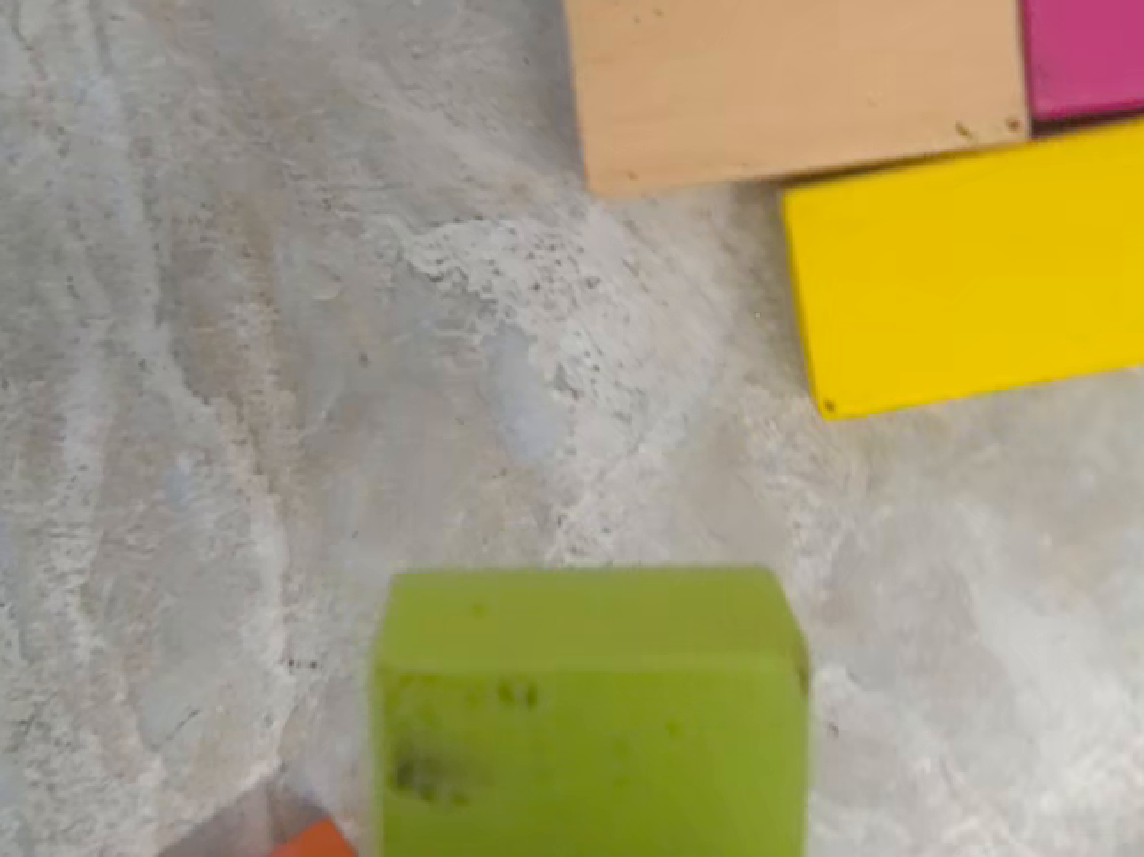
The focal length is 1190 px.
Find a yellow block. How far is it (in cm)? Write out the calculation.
Pixel: (1056, 257)
Edges: (1009, 149), (1051, 379)
Size in pixels = √((1051 − 1009)² + (379 − 149)²) = 234 px
Physical size ≈ 2.9 cm
Depth = focal length × physical size ÷ size in pixels = 1190 × 2.9 ÷ 234 = 14.7 cm
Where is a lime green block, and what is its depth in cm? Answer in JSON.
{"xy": [595, 716], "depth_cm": 7.4}
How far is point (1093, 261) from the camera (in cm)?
15.5
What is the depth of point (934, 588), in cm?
17.5
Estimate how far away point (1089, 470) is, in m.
0.172
